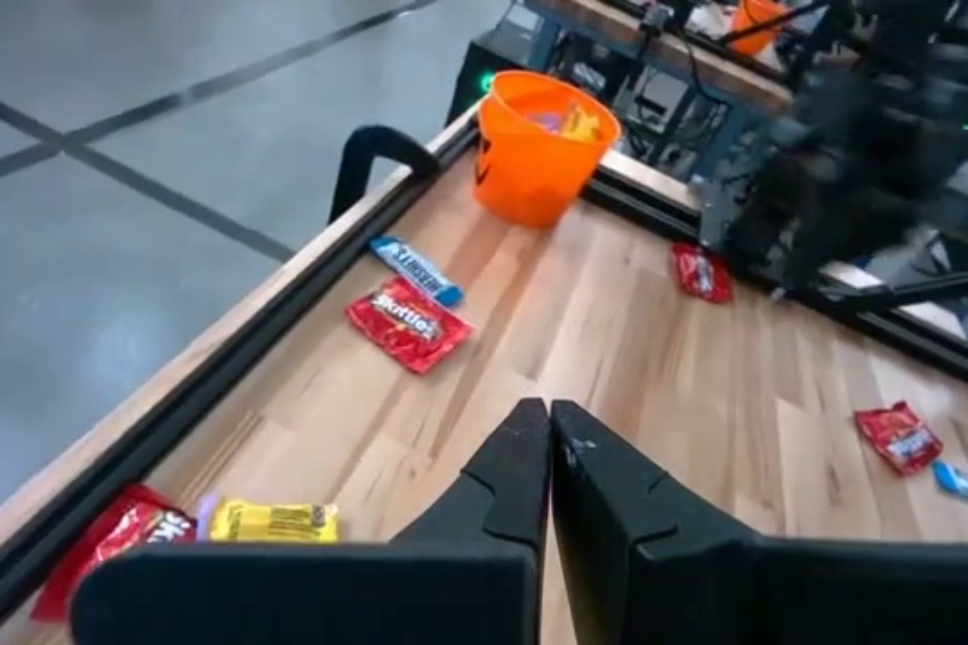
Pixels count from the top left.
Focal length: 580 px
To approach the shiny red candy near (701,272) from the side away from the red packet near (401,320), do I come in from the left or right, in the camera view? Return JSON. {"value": "right"}
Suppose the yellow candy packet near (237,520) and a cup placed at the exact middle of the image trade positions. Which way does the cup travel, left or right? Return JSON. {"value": "left"}
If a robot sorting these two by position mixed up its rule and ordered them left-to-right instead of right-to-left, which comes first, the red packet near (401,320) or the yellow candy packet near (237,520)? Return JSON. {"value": "the yellow candy packet"}
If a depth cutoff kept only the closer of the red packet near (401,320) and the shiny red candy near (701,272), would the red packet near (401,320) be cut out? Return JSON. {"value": "no"}
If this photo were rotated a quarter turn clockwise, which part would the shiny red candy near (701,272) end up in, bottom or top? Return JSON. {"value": "bottom"}
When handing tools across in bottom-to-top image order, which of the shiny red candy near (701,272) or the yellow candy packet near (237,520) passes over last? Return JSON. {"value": "the shiny red candy"}
